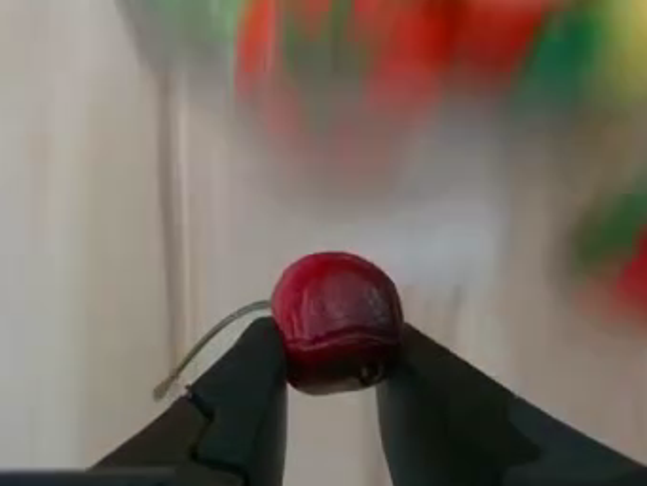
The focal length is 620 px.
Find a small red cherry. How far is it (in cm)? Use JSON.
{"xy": [336, 317], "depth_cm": 9.4}
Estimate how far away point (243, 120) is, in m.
0.185
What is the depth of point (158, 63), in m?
0.188
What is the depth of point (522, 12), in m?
0.183
